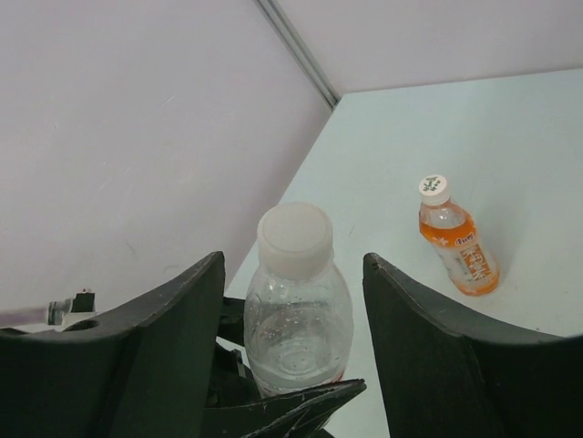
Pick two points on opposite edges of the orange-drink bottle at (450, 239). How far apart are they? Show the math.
Real size ≈ 5.4 cm
Opposite edges: (435, 249), (475, 223)
Apparent size = √((475 - 435)² + (249 - 223)²) = 48 px
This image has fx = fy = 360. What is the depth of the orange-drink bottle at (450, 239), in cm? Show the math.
Distance from the camera = focal length × real size / apparent size = 360 × 5.4 / 48 = 40.5 cm
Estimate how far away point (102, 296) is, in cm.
68.8
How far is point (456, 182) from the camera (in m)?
0.613
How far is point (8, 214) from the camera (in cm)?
56.9
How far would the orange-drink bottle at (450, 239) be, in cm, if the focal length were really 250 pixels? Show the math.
Distance from the camera = focal length × real size / apparent size = 250 × 5.4 / 48 = 28.1 cm
